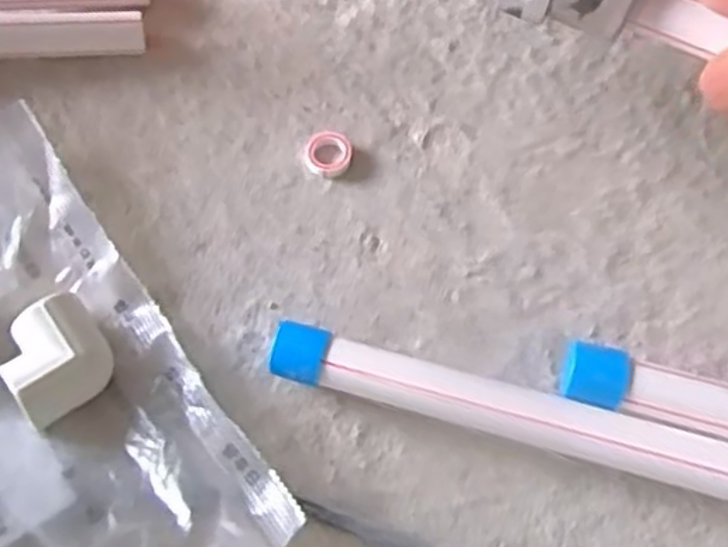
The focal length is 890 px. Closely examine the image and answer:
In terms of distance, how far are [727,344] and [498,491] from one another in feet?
0.377

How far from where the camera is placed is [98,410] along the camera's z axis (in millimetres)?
353

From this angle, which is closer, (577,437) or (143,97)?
(577,437)

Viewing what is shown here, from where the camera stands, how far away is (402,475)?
14.11 inches

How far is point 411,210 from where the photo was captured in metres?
0.401

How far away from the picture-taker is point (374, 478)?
0.357m

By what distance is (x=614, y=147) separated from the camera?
1.364 feet

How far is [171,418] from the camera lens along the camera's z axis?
1.143 ft

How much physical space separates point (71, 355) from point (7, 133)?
0.390 feet

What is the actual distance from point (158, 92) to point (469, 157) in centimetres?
15.1

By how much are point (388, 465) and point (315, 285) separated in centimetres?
8.1

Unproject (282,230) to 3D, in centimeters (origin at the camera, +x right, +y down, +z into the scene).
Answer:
(-3.7, -2.0, 39.4)

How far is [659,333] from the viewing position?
38.5 centimetres

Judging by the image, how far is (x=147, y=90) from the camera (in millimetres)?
416

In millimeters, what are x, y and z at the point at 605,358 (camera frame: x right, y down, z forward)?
(89, 31, 347)

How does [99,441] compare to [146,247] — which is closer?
[99,441]

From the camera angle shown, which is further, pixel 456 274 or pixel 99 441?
pixel 456 274

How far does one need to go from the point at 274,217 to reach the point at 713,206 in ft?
0.634

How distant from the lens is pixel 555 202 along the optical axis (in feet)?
1.328

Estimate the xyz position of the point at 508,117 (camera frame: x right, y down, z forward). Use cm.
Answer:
(6.6, -7.4, 42.0)

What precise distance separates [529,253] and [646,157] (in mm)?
73
